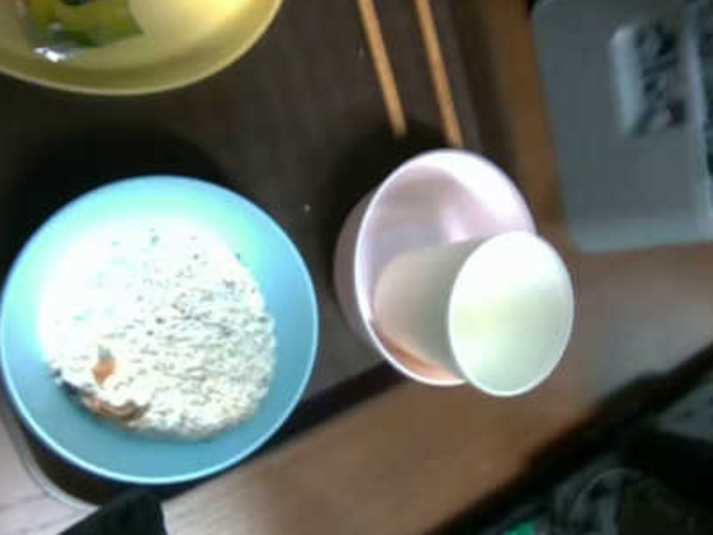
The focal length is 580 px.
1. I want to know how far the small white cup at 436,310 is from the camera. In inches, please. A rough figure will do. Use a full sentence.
Looking through the camera, the small white cup at 436,310 is about 10 inches away.
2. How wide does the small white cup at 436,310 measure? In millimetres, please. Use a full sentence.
The small white cup at 436,310 is roughly 92 millimetres across.
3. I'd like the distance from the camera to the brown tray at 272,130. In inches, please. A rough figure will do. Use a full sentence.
The distance between the lens and the brown tray at 272,130 is 11 inches.
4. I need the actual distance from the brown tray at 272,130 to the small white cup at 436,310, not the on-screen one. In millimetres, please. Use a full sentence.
The real-world distance between the brown tray at 272,130 and the small white cup at 436,310 is approximately 124 millimetres.
